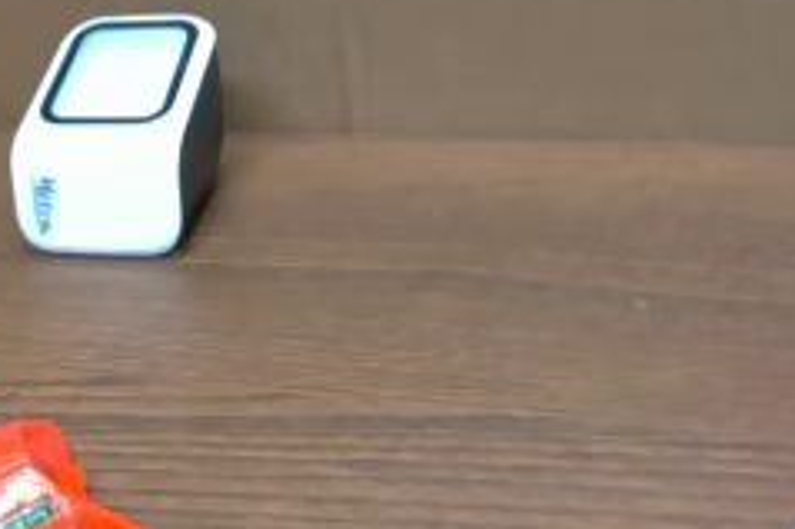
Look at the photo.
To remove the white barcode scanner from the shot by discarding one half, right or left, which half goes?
Left

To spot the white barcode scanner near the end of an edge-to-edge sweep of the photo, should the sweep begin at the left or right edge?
Right

